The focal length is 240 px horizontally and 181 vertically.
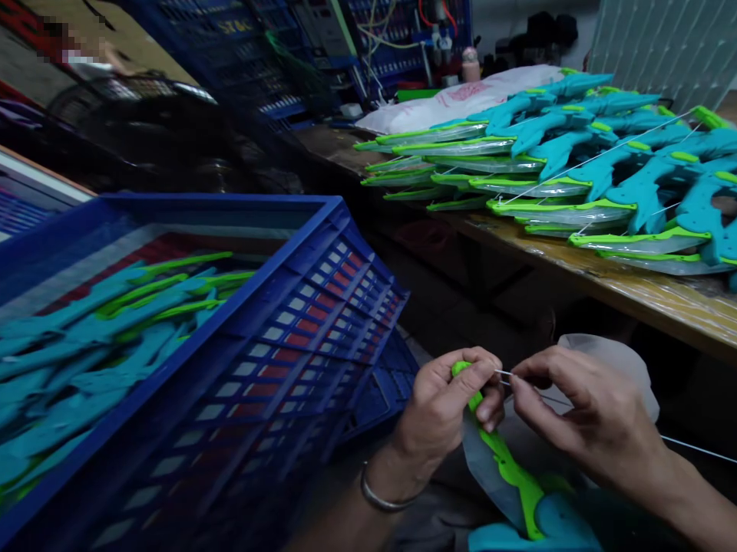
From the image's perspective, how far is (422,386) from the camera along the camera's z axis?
0.704 feet

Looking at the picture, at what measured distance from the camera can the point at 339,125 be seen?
113.9cm

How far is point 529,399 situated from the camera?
15.1cm

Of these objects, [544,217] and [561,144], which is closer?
[544,217]

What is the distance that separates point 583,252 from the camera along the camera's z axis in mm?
306

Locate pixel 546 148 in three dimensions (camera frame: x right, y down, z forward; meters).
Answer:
(0.272, -0.272, 0.317)

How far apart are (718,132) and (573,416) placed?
650 mm

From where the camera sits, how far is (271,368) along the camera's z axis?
43.3 cm

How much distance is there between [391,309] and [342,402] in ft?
0.944

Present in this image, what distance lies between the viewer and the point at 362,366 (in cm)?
63.9

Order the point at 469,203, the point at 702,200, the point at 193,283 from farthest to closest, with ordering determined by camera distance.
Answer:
the point at 193,283 > the point at 469,203 > the point at 702,200

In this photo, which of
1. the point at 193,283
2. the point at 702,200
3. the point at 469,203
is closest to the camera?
the point at 702,200

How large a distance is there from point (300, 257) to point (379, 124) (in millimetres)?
716

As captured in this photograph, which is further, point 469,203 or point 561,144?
point 469,203

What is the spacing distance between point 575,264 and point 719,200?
1.248 feet

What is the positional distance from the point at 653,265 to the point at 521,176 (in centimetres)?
27.8

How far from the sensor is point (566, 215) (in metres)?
0.258

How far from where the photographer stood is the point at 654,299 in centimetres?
21.8

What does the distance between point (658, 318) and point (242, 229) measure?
2.636ft

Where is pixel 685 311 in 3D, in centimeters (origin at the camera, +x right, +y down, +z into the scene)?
(40.2, 6.3, 19.3)

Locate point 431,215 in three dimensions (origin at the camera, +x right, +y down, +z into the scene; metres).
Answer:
(0.144, -0.186, 0.552)

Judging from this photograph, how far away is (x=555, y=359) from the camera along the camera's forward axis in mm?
145
